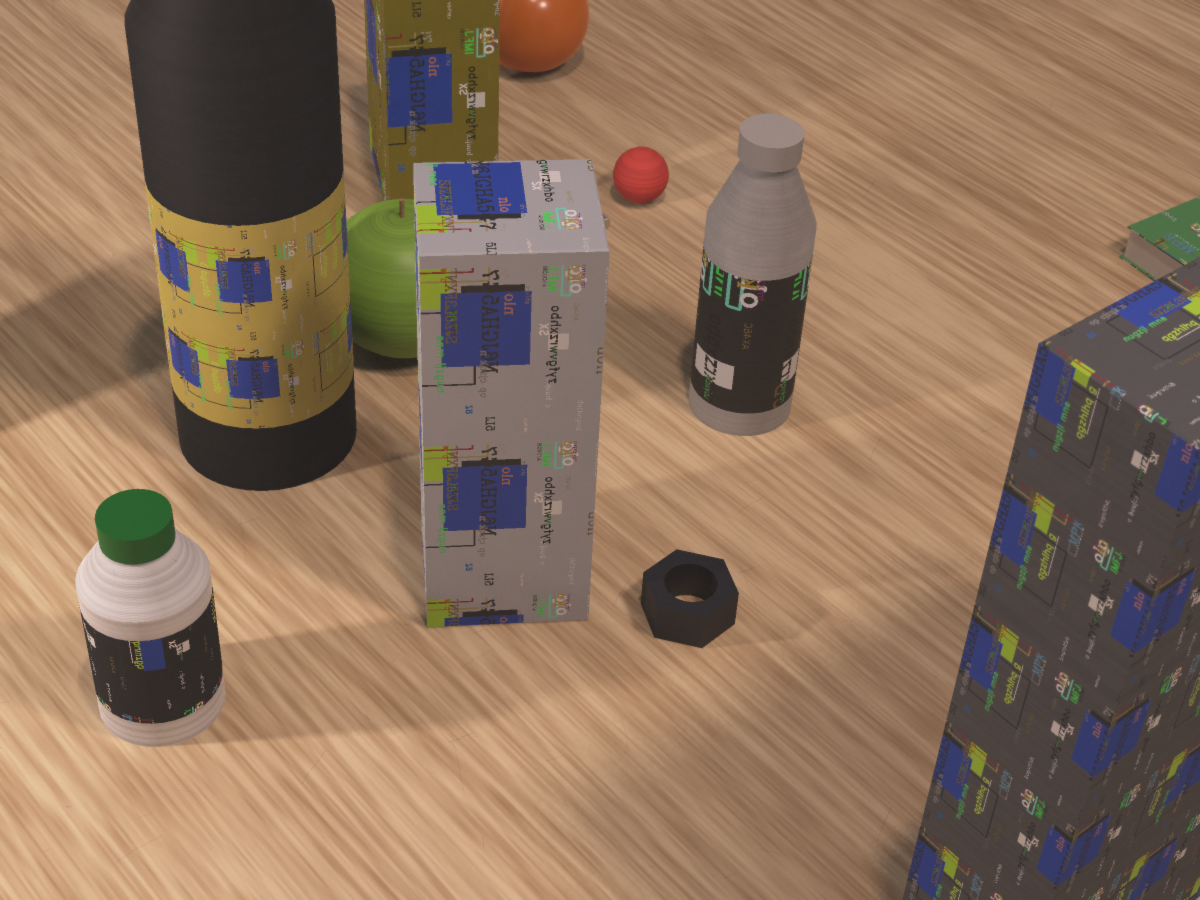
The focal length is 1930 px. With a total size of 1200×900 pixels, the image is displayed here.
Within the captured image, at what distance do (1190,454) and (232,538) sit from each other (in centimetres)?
51.0

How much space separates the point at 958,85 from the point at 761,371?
39.1cm

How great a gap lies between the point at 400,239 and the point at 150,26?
210 mm

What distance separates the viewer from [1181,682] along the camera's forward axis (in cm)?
62.0

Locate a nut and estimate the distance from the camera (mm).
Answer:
(691, 582), 891 mm

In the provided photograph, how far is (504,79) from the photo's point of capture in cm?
123.8

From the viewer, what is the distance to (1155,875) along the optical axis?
722 mm

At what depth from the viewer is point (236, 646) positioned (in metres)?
0.860

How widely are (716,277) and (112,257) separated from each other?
35.8cm

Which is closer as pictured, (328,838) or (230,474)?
(328,838)

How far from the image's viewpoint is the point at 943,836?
0.696 metres

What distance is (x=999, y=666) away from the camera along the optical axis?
2.073 ft

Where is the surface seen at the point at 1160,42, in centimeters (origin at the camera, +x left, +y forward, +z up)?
(-38.0, 131.2, 27.6)

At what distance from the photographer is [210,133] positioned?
2.640 feet

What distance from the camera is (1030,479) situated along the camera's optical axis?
1.917 feet

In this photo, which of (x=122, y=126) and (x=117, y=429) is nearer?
(x=117, y=429)

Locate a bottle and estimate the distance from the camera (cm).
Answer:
[754, 284], 92.1 cm

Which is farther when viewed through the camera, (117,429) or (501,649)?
(117,429)

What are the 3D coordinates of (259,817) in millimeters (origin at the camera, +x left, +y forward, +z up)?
(139, 790, -150)
